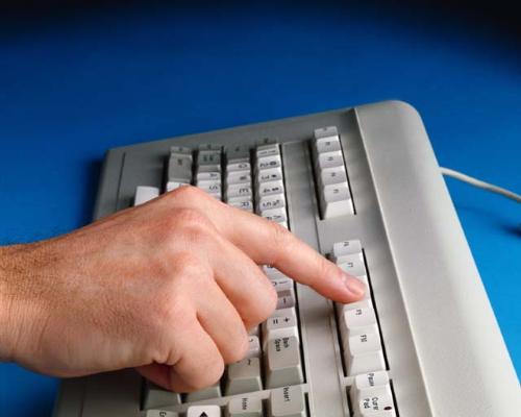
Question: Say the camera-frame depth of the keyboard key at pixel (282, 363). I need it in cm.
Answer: Estimated at 53.0 cm.

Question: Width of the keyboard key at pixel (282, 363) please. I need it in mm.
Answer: Approximately 18 mm.

